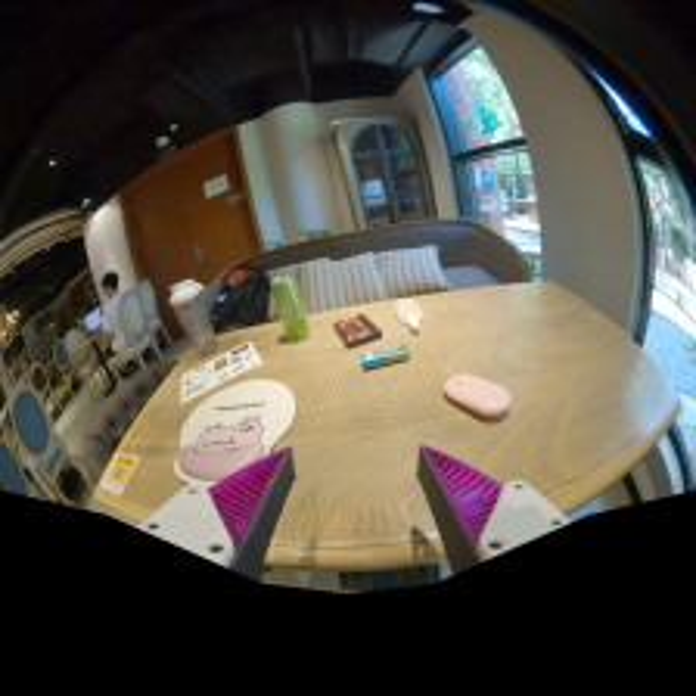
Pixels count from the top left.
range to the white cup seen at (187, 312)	62 cm
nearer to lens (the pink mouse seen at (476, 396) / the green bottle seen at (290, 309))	the pink mouse
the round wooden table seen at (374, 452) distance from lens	32 cm
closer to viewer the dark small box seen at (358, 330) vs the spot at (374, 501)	the spot at (374, 501)
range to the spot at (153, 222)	246 cm
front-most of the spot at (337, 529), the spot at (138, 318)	the spot at (337, 529)
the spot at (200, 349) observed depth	67 cm
